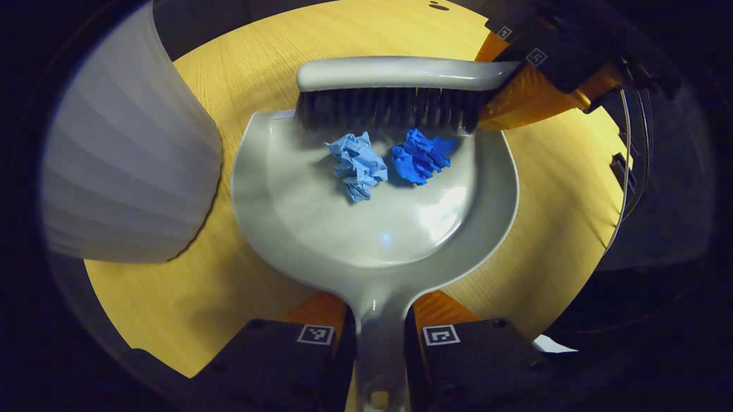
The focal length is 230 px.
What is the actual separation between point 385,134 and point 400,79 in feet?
0.175

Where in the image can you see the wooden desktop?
[237,74]

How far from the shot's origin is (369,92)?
0.373ft

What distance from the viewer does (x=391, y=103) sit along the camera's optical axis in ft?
0.392

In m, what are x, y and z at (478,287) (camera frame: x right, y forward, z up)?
(0.091, 0.158, -0.077)

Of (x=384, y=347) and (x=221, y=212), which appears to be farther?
(x=221, y=212)

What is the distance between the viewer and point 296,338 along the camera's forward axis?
6.9cm

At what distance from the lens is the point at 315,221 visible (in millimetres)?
149

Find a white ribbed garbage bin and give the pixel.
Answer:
[124, 173]

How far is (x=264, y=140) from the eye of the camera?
145 mm

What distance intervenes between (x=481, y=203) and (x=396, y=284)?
8.7cm

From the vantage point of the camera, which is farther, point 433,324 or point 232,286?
point 232,286

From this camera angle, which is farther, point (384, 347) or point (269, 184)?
point (269, 184)

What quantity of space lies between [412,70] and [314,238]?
0.126 m

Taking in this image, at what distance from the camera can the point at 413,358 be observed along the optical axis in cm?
6.9

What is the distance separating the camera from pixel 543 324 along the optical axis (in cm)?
14.8

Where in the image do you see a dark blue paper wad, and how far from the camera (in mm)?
(419, 155), 136 mm

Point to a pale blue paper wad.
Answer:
(357,166)

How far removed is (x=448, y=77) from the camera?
86mm

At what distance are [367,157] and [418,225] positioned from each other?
0.061 m

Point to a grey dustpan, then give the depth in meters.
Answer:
(322, 222), 0.149 meters

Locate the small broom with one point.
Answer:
(385,88)

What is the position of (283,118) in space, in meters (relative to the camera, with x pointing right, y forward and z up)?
(-0.062, 0.146, 0.072)
